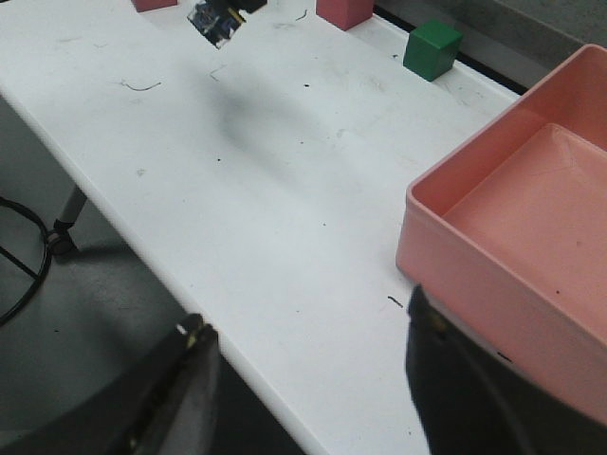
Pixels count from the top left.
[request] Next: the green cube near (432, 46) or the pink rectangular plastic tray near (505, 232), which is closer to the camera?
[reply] The pink rectangular plastic tray
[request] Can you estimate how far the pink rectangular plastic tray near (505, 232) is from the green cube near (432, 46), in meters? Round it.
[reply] Roughly 0.25 m
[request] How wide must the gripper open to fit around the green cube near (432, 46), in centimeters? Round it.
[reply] Roughly 7 cm
